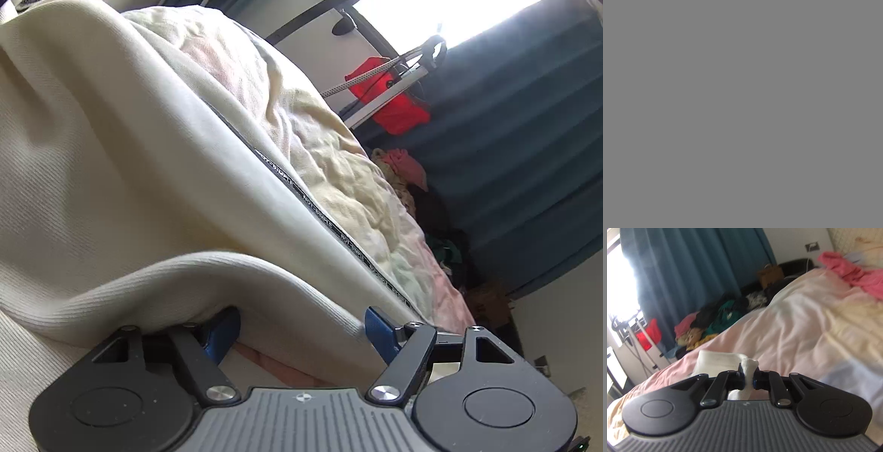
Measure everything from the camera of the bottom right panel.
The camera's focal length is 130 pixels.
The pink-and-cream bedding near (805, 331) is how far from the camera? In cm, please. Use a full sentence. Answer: The distance between the lens and the pink-and-cream bedding near (805, 331) is 30.0 cm.
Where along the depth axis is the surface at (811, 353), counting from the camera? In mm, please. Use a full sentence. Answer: The camera sees the surface at (811, 353) at a depth of 249 mm.
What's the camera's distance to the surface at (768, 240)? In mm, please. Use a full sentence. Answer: The surface at (768, 240) sits 1372 mm from the camera.
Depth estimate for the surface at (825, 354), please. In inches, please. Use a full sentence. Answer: The distance from the camera to the surface at (825, 354) is 9.0 in.
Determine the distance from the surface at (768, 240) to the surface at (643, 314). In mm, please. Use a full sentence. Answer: The Euclidean distance from the surface at (768, 240) to the surface at (643, 314) measures 1834 mm.
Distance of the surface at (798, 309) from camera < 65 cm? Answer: yes
